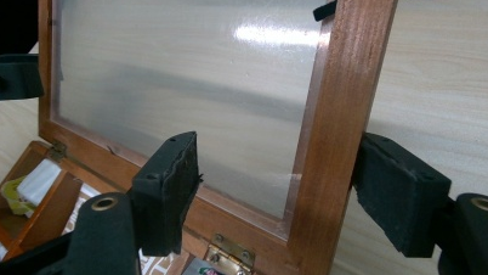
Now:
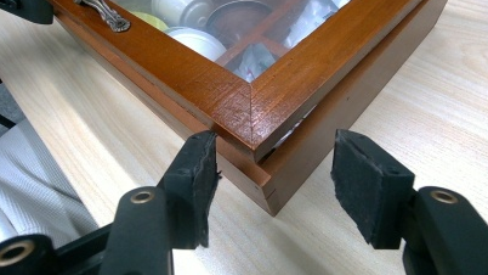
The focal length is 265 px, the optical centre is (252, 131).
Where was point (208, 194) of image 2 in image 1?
on the gripper
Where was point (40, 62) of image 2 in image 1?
out of view
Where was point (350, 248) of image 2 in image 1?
out of view
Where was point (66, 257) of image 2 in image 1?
on the gripper
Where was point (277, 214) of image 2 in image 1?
out of view
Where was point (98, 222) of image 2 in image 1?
out of view
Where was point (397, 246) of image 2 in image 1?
on the gripper
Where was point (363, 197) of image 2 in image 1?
on the gripper
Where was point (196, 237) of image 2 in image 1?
on the gripper
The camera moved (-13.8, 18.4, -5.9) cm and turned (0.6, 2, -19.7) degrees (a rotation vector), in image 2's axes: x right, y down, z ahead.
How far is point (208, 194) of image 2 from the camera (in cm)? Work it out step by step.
Match in image 1: it moves with the camera, so can't triangulate
Depth by eye ≈ 8.1 cm
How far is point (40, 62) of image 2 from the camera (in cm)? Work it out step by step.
Match in image 1: out of view, so can't triangulate
Depth by eye ≈ 26.9 cm
